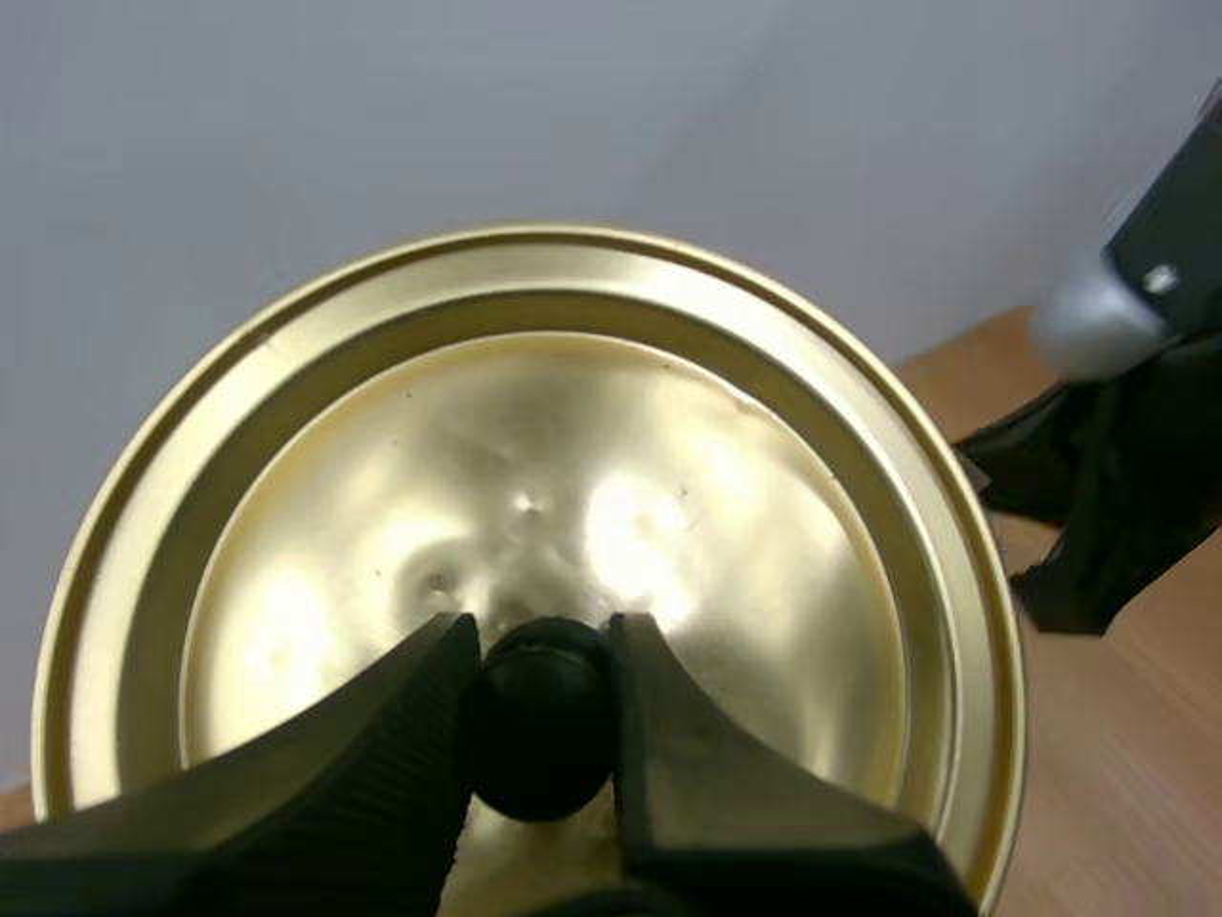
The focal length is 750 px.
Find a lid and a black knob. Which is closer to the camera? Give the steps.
Lid: at (506, 425), depth ≈ 14.6 cm
Black knob: at (537, 715), depth ≈ 11.2 cm
Depths: 11.2 < 14.6
Answer: black knob
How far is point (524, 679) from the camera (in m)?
0.112
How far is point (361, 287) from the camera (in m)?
0.141
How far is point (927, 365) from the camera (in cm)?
62.9
